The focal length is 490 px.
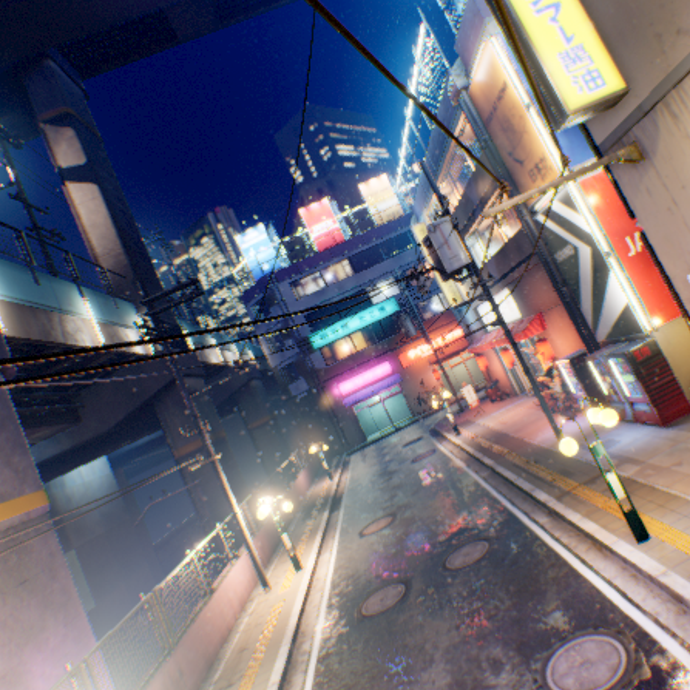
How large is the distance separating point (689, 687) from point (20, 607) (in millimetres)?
10610

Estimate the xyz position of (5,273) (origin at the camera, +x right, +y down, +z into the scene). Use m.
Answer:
(-9.51, -2.10, 14.99)

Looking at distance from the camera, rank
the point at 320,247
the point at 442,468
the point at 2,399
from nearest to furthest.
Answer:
the point at 2,399
the point at 442,468
the point at 320,247

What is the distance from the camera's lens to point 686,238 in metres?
5.76

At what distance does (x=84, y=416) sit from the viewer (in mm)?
22353

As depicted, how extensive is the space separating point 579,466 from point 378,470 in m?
15.3

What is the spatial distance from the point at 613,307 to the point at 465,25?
940 centimetres

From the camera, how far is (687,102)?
483cm

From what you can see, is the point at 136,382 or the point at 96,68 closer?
the point at 136,382

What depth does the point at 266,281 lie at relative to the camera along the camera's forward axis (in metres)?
41.6

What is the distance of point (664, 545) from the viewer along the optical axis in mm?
7321

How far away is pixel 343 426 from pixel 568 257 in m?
28.9

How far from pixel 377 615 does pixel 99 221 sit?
68.7ft

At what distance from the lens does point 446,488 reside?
16917mm

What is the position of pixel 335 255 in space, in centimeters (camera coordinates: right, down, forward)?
(-58, -768, 4152)

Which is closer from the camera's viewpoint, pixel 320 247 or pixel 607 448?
pixel 607 448

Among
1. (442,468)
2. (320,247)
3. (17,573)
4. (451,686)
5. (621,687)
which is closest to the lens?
(621,687)

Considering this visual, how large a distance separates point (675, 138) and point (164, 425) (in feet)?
71.5

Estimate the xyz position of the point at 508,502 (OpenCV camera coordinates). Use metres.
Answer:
(4.34, 4.07, 12.86)

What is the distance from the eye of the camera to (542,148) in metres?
12.5

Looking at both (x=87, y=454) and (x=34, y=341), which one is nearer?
(x=34, y=341)

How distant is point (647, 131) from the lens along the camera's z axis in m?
5.56

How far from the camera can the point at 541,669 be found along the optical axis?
6.64 metres
